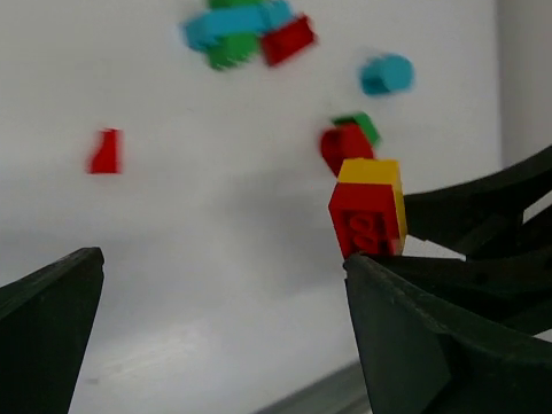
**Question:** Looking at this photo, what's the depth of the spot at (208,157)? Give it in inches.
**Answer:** 15.0

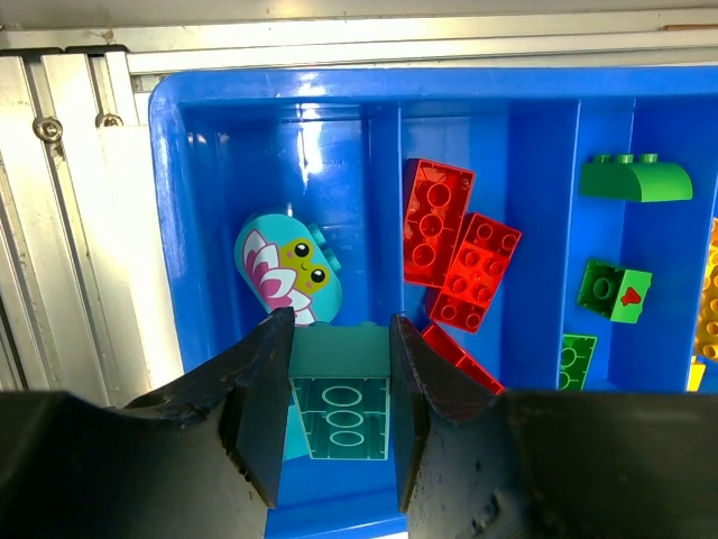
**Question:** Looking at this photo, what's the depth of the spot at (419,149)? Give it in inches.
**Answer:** 9.4

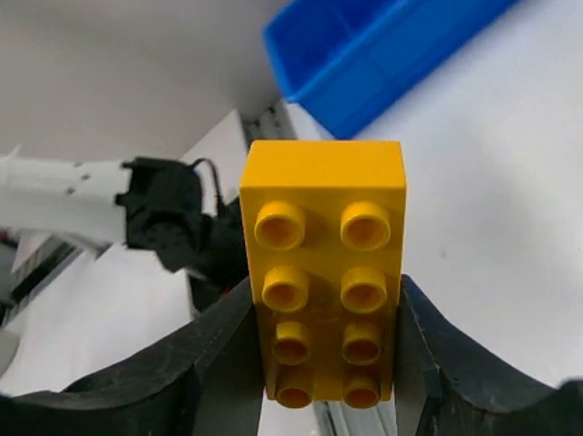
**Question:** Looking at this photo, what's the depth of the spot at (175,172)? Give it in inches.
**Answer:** 20.6

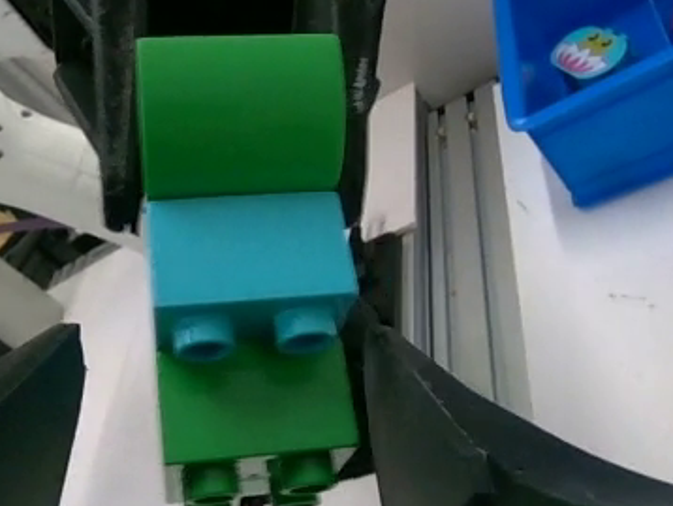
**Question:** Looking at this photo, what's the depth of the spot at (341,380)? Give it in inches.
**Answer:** 4.8

